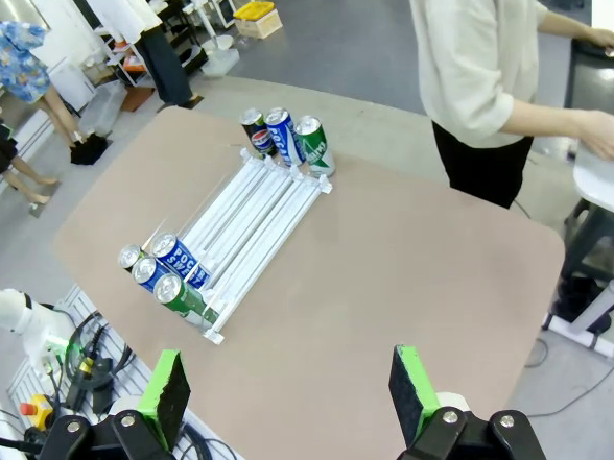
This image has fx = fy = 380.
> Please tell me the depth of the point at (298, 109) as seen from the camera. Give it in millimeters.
2329 mm.
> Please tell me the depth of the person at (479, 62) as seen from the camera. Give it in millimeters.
527 mm.
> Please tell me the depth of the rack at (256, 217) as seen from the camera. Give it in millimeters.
766 mm.
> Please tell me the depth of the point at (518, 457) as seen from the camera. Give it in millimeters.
73 mm.
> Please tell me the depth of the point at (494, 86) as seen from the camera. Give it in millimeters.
539 mm.
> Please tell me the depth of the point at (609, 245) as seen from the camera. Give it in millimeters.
1304 mm.
